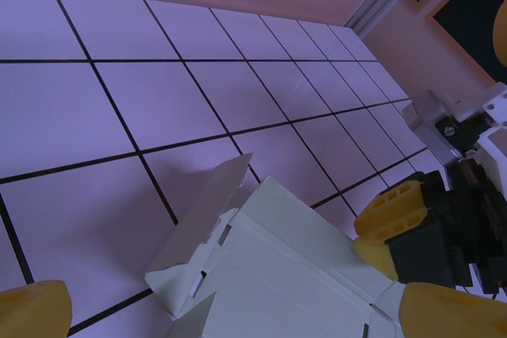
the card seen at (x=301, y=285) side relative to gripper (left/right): right
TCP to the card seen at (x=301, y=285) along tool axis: 14.1 centimetres
